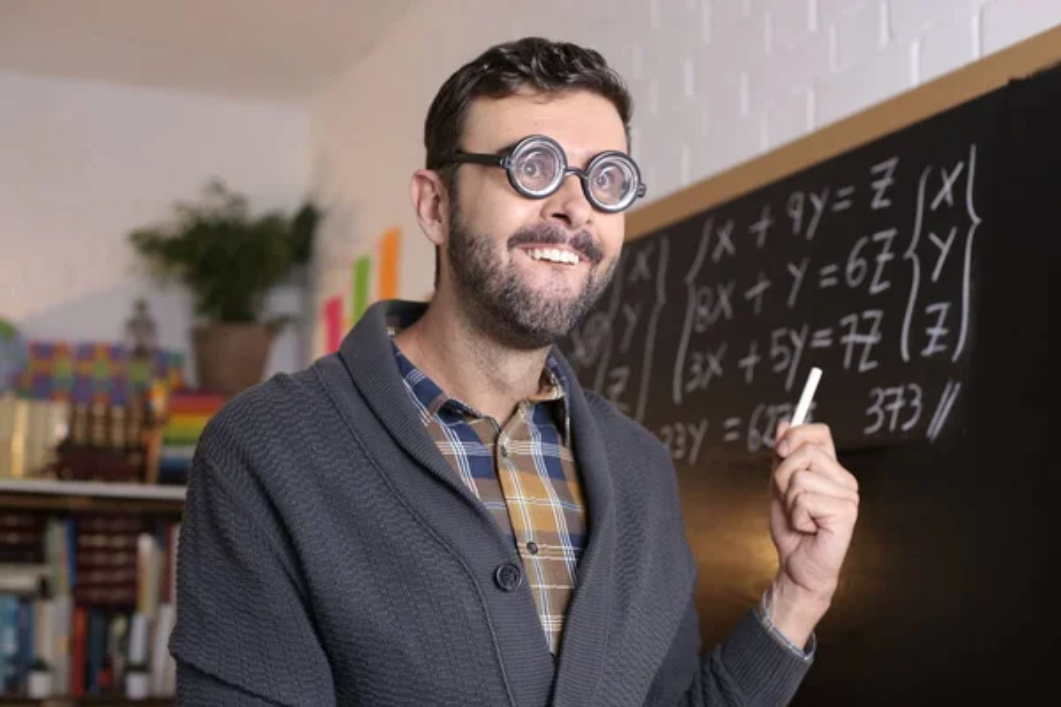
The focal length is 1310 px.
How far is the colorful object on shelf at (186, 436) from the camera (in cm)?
417.8
